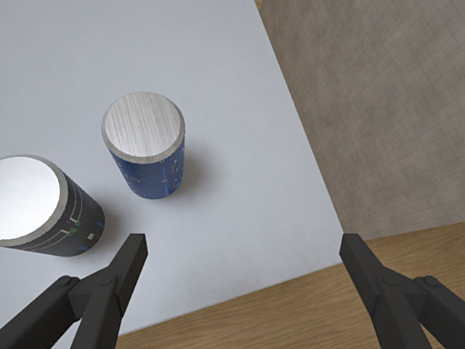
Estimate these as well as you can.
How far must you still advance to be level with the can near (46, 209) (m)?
0.060 m
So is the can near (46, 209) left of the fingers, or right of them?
left
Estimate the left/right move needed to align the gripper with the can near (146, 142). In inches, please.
2.9 in left
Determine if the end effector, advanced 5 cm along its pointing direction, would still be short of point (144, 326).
yes
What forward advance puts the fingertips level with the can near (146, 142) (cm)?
10.6 cm
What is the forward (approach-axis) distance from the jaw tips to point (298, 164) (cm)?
24.3 cm
